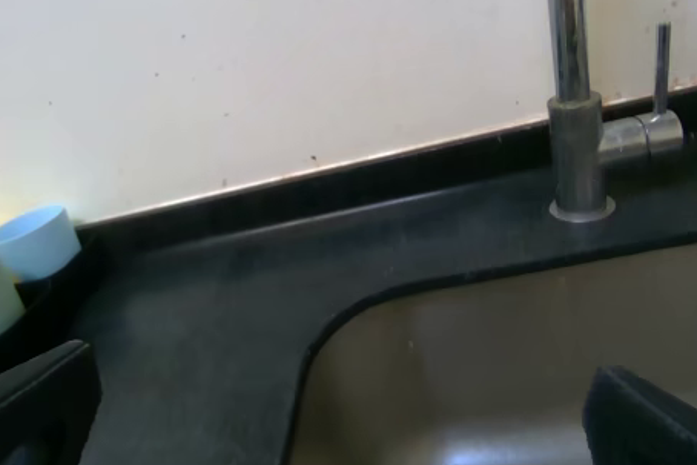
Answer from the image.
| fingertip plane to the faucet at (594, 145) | 28.8 cm |
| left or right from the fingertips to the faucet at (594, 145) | right |
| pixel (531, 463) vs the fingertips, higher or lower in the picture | lower |
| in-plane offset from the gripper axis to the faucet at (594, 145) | right by 18.5 cm, then down by 6.3 cm |
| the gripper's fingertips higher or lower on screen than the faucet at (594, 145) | lower |
